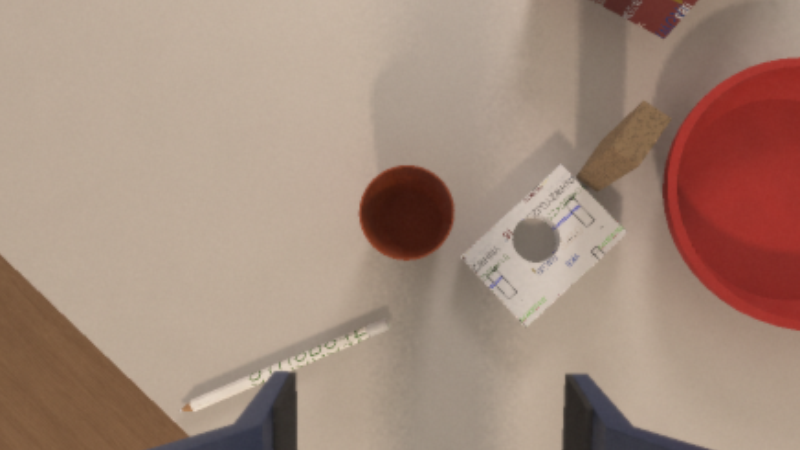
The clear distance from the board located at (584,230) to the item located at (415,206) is 1.4 cm.
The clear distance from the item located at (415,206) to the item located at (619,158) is 7.5 cm.
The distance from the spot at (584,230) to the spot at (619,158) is 6.7 cm.
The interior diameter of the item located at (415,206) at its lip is 4.7 cm.
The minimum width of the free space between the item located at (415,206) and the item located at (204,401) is 4.0 cm.
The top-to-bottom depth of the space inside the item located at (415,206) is 4.9 cm.
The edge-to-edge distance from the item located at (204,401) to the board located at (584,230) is 5.6 cm.
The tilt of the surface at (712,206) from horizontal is 0°.
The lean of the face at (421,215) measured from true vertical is 90°.
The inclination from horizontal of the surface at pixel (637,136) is 0°.
